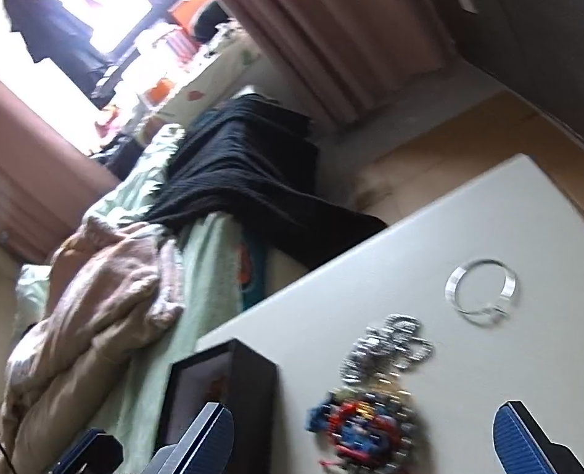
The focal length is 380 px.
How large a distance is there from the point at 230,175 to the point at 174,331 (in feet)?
1.32

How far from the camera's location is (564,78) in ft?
2.25

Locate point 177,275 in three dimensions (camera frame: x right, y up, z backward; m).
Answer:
(-0.205, -0.061, -0.655)

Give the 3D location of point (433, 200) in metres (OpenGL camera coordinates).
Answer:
(0.389, 0.110, -1.011)

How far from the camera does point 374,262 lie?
0.34 m

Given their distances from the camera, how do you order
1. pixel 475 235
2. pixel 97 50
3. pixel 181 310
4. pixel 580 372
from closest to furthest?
1. pixel 580 372
2. pixel 475 235
3. pixel 181 310
4. pixel 97 50

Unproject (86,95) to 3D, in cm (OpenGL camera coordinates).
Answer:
(-122.6, 86.5, -189.5)

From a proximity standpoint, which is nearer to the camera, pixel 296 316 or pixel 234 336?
pixel 296 316

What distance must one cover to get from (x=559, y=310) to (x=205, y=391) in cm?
32.4

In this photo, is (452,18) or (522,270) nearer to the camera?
(522,270)

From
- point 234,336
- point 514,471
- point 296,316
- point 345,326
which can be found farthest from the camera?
point 234,336

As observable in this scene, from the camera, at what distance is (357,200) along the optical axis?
1256 mm

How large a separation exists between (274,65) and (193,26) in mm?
609

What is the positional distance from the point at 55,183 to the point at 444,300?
2067 millimetres

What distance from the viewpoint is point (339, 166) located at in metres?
1.49

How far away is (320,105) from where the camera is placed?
1555mm

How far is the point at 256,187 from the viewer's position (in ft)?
2.82

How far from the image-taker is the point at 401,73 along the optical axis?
148.3 cm

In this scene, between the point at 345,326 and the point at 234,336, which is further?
the point at 234,336

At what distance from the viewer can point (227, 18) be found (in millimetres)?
1512

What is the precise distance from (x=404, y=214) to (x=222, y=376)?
0.83m

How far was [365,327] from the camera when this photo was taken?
0.997 ft

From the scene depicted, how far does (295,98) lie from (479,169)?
88.9cm
